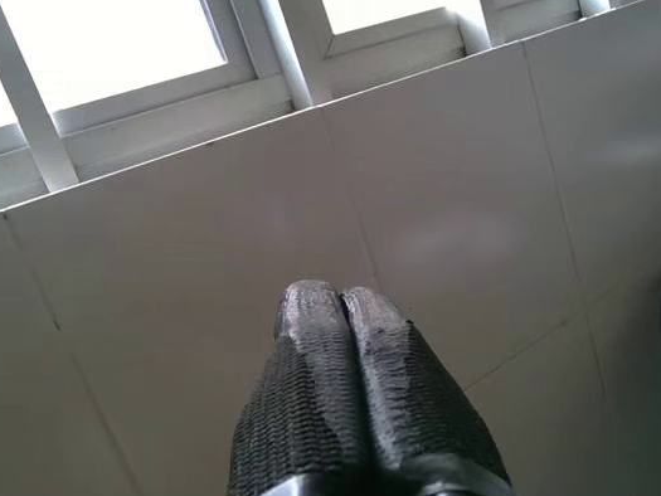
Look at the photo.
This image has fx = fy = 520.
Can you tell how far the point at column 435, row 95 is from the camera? 0.347 m.
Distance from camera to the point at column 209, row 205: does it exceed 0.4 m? No.
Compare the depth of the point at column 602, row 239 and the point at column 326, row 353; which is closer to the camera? The point at column 326, row 353.
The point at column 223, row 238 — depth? 0.280 m.
